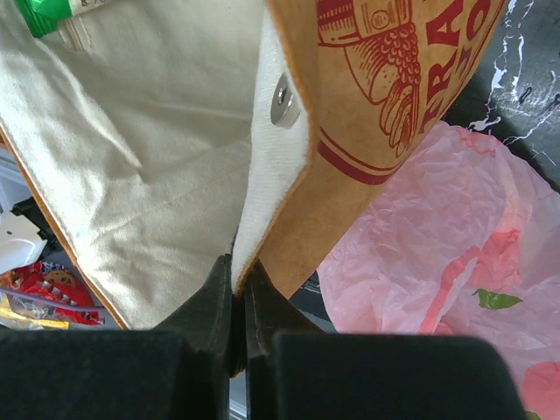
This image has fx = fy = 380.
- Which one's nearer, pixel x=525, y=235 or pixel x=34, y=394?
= pixel x=34, y=394
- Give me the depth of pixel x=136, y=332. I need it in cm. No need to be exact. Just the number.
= 3
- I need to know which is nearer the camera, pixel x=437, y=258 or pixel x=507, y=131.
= pixel x=437, y=258
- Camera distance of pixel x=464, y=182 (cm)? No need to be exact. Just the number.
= 29
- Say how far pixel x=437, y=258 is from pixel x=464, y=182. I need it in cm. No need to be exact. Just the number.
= 6
